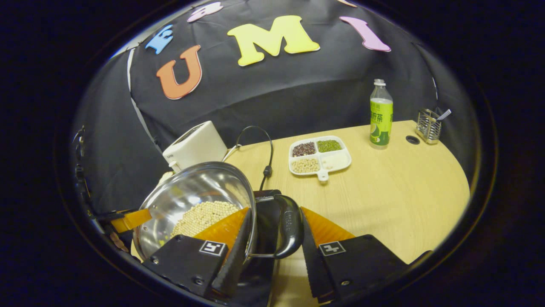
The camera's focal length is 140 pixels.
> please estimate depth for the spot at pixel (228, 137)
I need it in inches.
24.7
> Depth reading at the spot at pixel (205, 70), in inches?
17.4
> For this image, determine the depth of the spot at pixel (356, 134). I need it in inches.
15.5
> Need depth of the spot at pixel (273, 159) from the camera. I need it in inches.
16.2
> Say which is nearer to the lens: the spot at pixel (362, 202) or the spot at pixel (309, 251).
spot at pixel (309, 251)
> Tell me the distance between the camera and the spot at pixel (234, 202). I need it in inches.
8.2
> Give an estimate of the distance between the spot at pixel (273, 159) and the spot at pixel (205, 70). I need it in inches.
21.5
